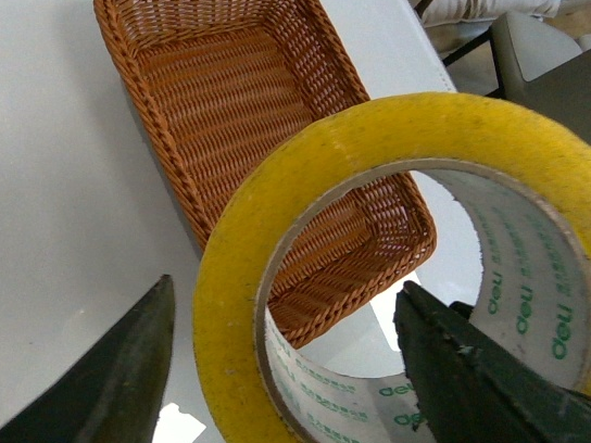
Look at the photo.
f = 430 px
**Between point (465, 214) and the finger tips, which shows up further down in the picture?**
The finger tips.

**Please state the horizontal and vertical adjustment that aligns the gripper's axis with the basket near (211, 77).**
4.1 cm to the left / 4.2 cm down.

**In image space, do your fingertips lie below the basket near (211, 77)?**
Yes.

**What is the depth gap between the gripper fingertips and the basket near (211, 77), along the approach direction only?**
37.1 cm.

